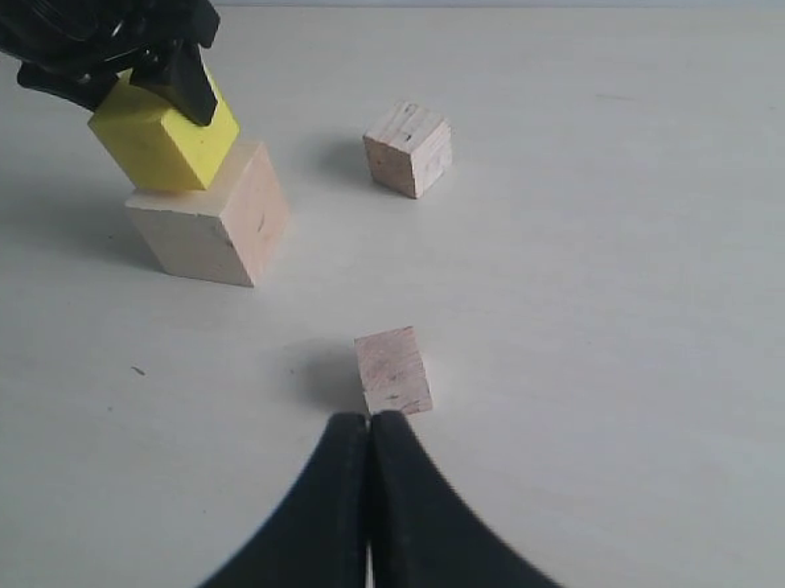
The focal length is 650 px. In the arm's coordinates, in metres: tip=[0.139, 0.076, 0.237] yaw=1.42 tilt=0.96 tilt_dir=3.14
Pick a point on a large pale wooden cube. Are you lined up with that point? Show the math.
Large pale wooden cube: at (217, 233)
Where the gripper would land, going straight down: below the image
Error right in the image ≈ -0.143 m
Error up in the image ≈ 0.241 m
Image right, in the arm's axes = (cos(yaw), sin(yaw)) = (cos(1.42), sin(1.42)) = (0.150, 0.989)
Image up, in the arm's axes = (-sin(yaw), cos(yaw)) = (-0.989, 0.150)
Move = error right × image right + error up × image up = -0.143 × (0.150, 0.989) + 0.241 × (-0.989, 0.150) = (-0.260, -0.105) m
Goal = tip + move = (0.139, 0.076) + (-0.260, -0.105) = (-0.121, -0.029) m
Distance to move = √((-0.260)² + (-0.105)²) = 0.280 m
Lined up (within 0.02 m)? 0.280 ≥ 0.02, so no
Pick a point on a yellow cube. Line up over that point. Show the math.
Yellow cube: at (160, 149)
Where the gripper would land, going straight down: below the image
Error right in the image ≈ -0.161 m
Error up in the image ≈ 0.262 m
Image right, in the arm's axes = (cos(yaw), sin(yaw)) = (cos(1.42), sin(1.42)) = (0.150, 0.989)
Image up, in the arm's axes = (-sin(yaw), cos(yaw)) = (-0.989, 0.150)
Move = error right × image right + error up × image up = -0.161 × (0.150, 0.989) + 0.262 × (-0.989, 0.150) = (-0.283, -0.120) m
Goal = tip + move = (0.139, 0.076) + (-0.283, -0.120) = (-0.144, -0.044) m
Distance to move = √((-0.283)² + (-0.120)²) = 0.307 m
Lined up before moving (within 0.02 m)? 0.307 ≥ 0.02, so no
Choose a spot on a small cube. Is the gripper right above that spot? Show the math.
Small cube: at (407, 143)
Where the gripper would land, going straight down: below the image
Error right in the image ≈ -0.009 m
Error up in the image ≈ 0.325 m
Image right, in the arm's axes = (cos(yaw), sin(yaw)) = (cos(1.42), sin(1.42)) = (0.150, 0.989)
Image up, in the arm's axes = (-sin(yaw), cos(yaw)) = (-0.989, 0.150)
Move = error right × image right + error up × image up = -0.009 × (0.150, 0.989) + 0.325 × (-0.989, 0.150) = (-0.323, 0.040) m
Goal = tip + move = (0.139, 0.076) + (-0.323, 0.040) = (-0.184, 0.116) m
Distance to move = √((-0.323)² + 0.040²) = 0.325 m
Lined up (within 0.02 m)? 0.325 ≥ 0.02, so no
